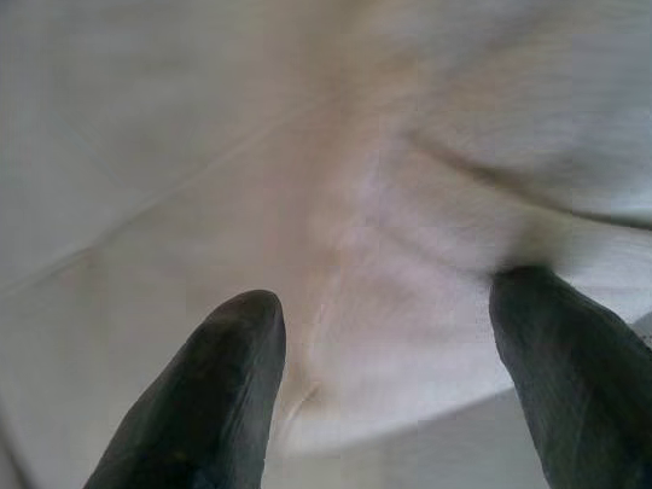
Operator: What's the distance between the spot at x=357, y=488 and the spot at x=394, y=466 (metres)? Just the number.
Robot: 0.032
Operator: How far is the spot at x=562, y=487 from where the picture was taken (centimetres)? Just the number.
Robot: 7.3
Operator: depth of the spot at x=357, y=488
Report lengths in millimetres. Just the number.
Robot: 255
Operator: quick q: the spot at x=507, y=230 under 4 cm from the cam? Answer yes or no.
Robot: No
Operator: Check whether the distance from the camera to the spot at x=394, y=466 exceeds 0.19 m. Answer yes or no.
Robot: Yes
